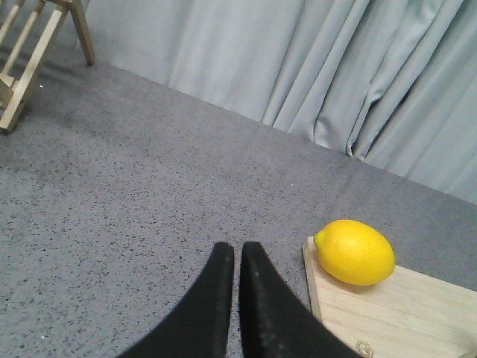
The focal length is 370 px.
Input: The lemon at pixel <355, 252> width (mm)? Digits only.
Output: 79
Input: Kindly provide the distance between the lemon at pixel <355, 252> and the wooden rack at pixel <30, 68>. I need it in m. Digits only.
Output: 0.419
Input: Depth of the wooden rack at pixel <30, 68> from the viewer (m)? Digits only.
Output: 0.437
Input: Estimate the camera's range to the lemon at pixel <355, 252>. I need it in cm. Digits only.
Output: 37.0
